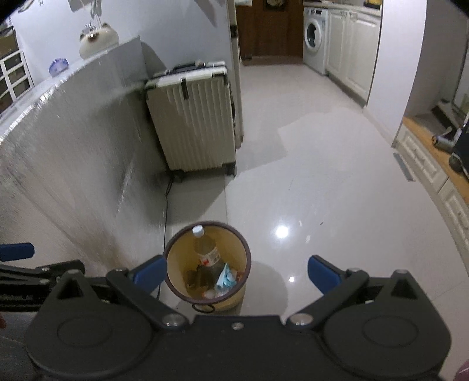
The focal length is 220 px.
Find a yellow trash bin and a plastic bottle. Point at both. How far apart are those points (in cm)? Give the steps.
Yellow trash bin: pixel (181, 257), depth ≈ 67.2 cm
Plastic bottle: pixel (207, 251), depth ≈ 64.5 cm
Offset across the image ≈ 9.4 cm
Depth offset = 67.2 - 64.5 = 2.7 cm
Distance = √(offset across the image² + depth offset²) = √(9.4² + 2.7²) = 9.8 cm
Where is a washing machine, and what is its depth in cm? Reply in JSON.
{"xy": [311, 35], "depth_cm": 192.7}
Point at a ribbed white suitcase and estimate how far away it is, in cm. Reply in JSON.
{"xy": [189, 105], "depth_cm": 80.7}
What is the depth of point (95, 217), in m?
0.438
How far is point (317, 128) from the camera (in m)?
1.375
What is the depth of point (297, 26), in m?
2.166
